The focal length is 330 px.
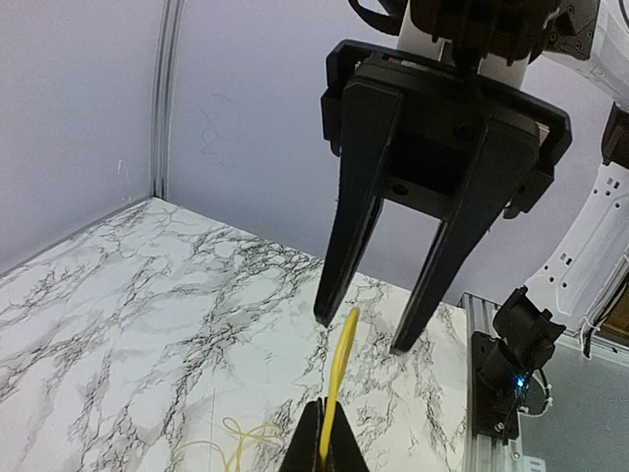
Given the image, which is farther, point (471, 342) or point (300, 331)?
point (471, 342)

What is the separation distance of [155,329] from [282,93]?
0.448 meters

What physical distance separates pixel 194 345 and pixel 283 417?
143mm

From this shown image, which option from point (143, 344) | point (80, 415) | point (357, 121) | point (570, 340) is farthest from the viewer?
point (570, 340)

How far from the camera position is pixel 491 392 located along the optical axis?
0.382 meters

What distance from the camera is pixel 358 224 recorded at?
4.21 inches

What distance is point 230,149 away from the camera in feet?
2.121

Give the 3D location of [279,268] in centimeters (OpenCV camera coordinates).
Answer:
(-6.9, 4.4, 55.6)

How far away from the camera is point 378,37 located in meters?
0.470

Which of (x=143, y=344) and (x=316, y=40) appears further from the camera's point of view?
(x=316, y=40)

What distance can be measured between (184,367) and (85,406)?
128 millimetres

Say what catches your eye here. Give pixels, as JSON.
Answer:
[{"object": "yellow cable", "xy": [338, 366]}]

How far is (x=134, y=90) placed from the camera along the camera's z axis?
55.7 cm

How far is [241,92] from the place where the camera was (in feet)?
1.925

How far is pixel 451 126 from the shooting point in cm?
10.1

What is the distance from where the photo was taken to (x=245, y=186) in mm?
671

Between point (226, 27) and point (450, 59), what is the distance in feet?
1.960

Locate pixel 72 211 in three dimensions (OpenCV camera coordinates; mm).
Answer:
(-475, -59, 511)
